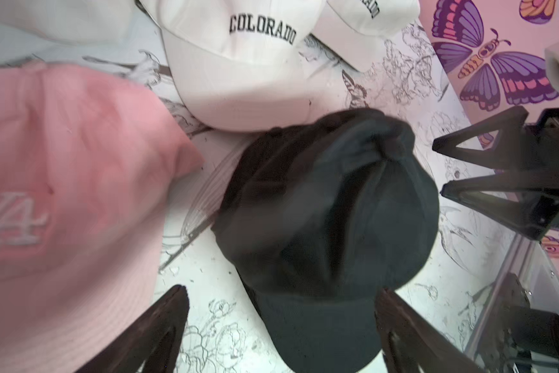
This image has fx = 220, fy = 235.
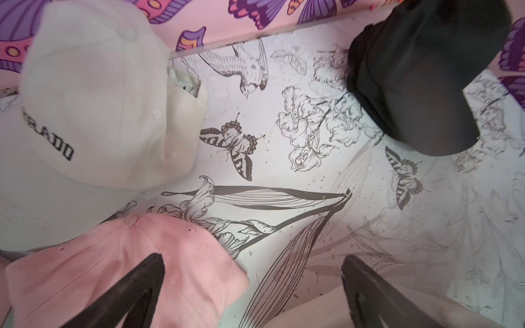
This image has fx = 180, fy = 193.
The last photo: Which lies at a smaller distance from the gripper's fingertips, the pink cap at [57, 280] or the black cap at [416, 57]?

pink cap

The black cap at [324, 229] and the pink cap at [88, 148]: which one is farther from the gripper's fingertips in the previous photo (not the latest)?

pink cap

